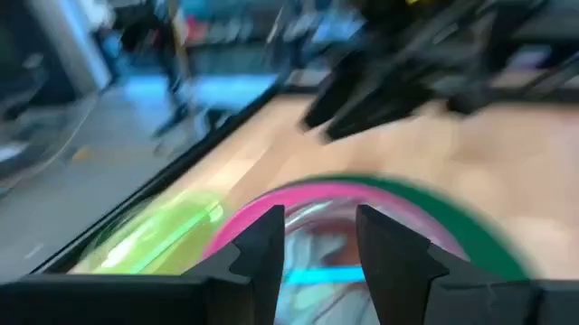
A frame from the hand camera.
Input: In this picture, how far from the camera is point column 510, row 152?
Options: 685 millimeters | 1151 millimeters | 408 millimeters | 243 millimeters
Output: 408 millimeters
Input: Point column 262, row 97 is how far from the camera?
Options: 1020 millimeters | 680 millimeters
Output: 680 millimeters
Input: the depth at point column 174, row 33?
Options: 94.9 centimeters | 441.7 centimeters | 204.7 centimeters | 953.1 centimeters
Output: 204.7 centimeters
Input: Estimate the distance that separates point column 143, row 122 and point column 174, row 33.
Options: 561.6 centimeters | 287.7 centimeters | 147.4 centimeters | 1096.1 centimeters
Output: 147.4 centimeters
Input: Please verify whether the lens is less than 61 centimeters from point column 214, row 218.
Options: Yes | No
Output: Yes
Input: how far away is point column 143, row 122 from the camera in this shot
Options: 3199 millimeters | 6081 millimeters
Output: 3199 millimeters
